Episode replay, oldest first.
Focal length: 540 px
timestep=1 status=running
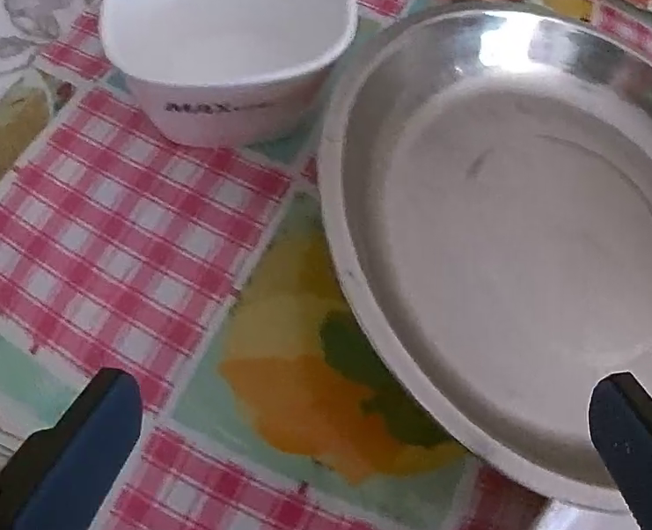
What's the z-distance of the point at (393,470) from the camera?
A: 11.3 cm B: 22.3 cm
B

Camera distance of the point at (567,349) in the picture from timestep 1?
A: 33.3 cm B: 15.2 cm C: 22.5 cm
C

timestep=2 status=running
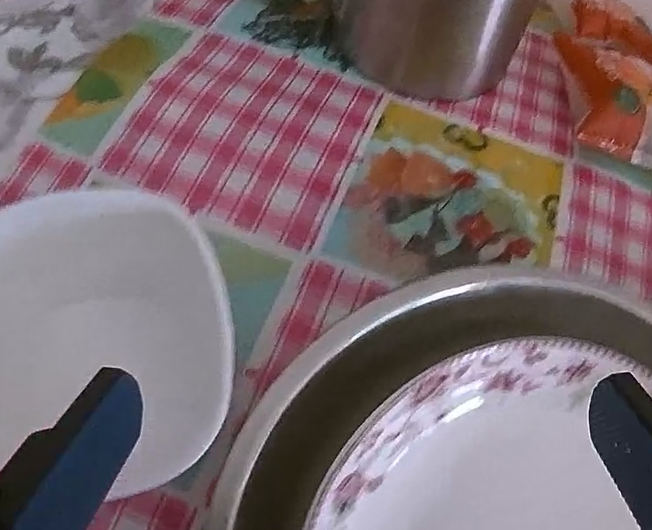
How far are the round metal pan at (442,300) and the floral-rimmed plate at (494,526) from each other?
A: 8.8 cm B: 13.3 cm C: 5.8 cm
A

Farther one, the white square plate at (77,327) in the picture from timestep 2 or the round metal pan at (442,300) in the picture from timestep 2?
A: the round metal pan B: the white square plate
B

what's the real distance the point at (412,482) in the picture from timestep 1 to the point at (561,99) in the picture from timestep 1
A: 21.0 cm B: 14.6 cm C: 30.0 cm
A

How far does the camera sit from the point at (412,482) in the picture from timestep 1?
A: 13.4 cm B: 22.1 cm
B

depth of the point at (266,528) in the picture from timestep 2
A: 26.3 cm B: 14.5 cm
B

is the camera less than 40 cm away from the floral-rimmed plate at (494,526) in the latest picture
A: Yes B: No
A

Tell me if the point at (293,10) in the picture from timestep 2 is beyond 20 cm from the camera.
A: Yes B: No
A

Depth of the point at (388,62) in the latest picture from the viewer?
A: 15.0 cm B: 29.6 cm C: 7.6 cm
B

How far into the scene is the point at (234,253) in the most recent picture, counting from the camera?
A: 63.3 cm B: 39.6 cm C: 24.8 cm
C

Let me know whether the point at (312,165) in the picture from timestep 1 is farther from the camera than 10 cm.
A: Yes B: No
A

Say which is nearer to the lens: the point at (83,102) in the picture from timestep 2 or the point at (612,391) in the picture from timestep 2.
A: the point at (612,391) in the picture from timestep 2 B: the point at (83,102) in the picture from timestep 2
A

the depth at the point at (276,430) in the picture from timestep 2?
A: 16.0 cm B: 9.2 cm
A

